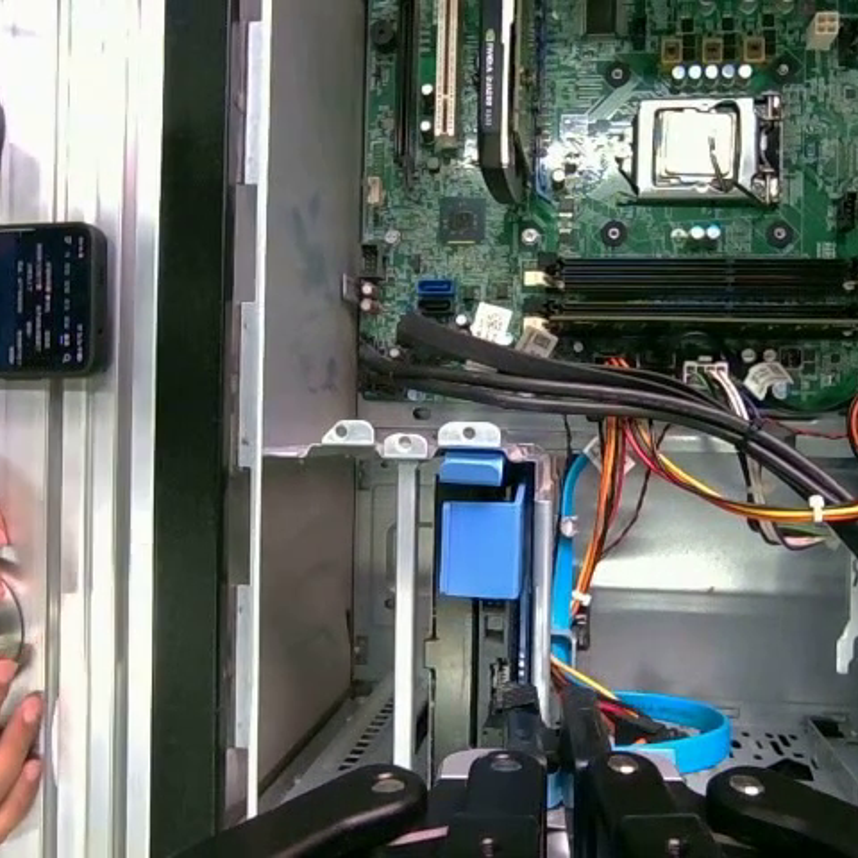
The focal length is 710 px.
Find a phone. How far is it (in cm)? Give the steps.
Pixel: (20, 290)
Edge pixels: (19, 226), (22, 378)
Apparent size = √((22 − 19)² + (378 − 226)²) = 152 px
Physical size ≈ 7.9 cm
Distance from the camera = focal length × physical size ÷ apparent size = 710 × 7.9 ÷ 152 = 36.9 cm
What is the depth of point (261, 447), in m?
0.19
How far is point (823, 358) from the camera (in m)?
0.32
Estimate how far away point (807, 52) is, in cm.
31.9
